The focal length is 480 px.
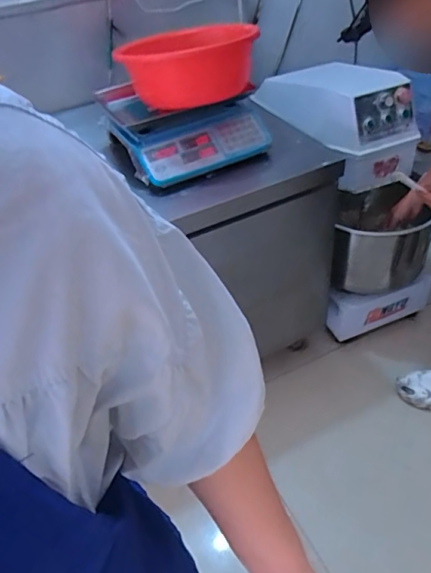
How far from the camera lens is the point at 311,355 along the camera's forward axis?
1.83m

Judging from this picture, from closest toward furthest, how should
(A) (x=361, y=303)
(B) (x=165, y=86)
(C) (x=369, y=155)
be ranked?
(B) (x=165, y=86), (C) (x=369, y=155), (A) (x=361, y=303)

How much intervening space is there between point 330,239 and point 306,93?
0.51 metres

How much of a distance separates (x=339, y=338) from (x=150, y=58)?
115.3 cm

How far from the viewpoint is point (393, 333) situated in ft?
6.05

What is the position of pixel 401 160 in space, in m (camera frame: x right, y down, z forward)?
(0.590, -0.399, 1.506)

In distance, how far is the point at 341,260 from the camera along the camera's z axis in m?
1.59

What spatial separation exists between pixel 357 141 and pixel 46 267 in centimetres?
142.4

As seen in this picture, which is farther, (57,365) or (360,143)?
(360,143)

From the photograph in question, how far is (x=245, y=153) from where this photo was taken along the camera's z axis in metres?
1.25

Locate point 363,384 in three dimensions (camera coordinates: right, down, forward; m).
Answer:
(0.557, 0.370, 1.776)

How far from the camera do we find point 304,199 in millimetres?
1370

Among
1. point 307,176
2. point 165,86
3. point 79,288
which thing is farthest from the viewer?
point 307,176

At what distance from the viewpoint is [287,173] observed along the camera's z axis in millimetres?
1215

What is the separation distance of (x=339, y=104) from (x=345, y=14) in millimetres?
834

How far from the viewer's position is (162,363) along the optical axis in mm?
241

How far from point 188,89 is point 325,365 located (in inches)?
45.31

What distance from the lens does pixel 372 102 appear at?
1.43 metres

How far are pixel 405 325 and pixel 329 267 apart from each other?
0.46 m

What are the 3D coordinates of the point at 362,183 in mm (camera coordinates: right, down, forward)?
(461, -325, 1494)

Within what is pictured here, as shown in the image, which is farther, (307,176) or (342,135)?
(342,135)

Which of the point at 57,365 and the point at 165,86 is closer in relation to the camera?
the point at 57,365

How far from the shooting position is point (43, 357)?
189 millimetres
